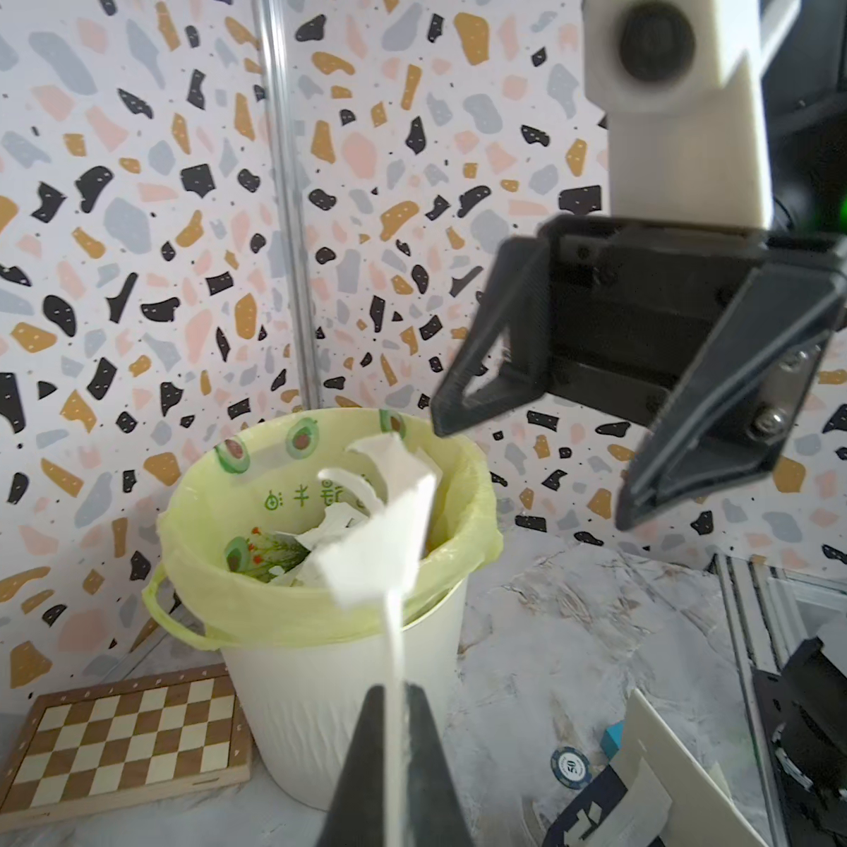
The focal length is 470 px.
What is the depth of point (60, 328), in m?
0.505
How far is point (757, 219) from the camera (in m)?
0.150
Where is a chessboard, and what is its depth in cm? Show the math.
Location: (147, 739)
Opposite edges: (98, 685), (123, 807)
Apparent span = sqrt((123 - 98)**2 + (807 - 685)**2) = 125 px
True span ~ 13.2 cm
Distance = focal length * true span / apparent span = 470 * 13.2 / 125 = 49.6 cm
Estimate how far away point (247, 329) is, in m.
0.760
